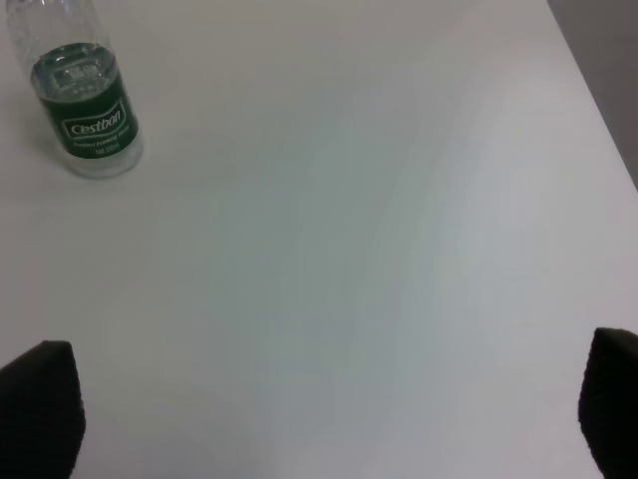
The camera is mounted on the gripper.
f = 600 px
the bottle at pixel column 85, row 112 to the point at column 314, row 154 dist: 6.4 inches
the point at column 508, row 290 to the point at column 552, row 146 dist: 5.7 inches
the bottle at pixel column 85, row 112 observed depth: 14.2 inches
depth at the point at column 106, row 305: 14.4 inches
